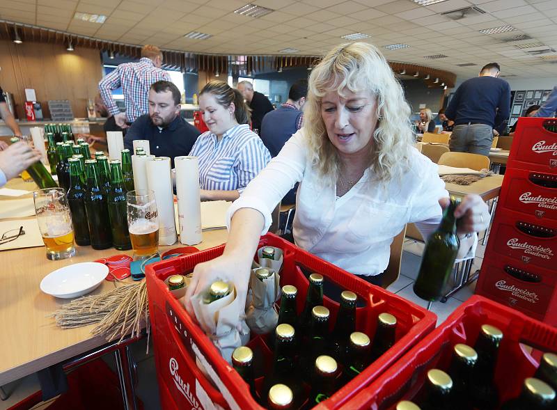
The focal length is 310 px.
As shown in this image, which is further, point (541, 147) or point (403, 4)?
point (403, 4)

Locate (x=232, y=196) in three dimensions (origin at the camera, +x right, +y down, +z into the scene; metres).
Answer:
(-0.25, -0.05, 1.67)

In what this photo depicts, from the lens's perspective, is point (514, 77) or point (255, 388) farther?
point (514, 77)

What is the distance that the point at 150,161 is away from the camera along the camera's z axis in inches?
40.2

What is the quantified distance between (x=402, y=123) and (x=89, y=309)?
1115mm

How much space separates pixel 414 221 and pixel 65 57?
9516mm

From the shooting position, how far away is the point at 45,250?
1.04m

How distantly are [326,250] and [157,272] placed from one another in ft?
2.17

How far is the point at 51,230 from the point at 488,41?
30.8 ft

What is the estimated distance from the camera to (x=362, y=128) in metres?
1.05

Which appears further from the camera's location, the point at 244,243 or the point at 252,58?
the point at 252,58

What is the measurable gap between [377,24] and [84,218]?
22.5ft

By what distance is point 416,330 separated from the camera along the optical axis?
490 mm

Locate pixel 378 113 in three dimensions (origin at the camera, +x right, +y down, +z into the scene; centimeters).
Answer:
(34, -31, 106)

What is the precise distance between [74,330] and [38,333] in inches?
2.8

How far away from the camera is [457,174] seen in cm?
244

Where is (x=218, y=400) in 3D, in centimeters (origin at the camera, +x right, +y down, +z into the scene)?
(-9, 28, 44)

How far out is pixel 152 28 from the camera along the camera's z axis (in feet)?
22.3

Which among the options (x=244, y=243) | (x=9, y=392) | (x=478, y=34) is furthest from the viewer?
(x=478, y=34)

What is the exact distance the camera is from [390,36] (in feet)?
23.4

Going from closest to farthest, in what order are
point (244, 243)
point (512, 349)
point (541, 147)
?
point (512, 349), point (244, 243), point (541, 147)

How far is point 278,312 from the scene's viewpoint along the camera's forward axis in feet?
2.35

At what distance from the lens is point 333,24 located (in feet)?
20.8
